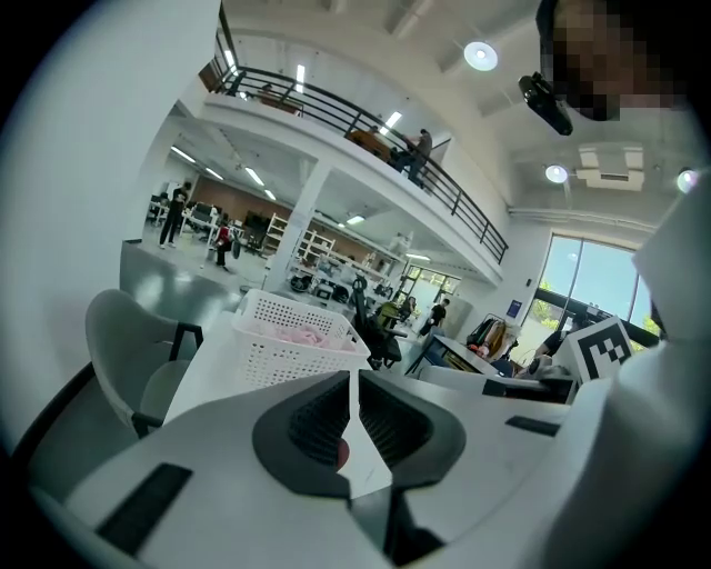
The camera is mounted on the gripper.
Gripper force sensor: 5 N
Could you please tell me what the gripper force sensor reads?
The gripper force sensor reads 5 N.
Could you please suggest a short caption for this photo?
Gripper facing a basket in a busy workspace
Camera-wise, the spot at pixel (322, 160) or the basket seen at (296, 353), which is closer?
basket seen at (296, 353)
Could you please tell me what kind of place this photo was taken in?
A large indoor workspace with a mezzanine
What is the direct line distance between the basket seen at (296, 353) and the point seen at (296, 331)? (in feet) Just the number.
0.6
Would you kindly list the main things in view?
In view are a black gripper, a white basket with pink fabric in it, a chair, tables, clothes on a rack, a black-and-white marker, a railed balcony and several people.
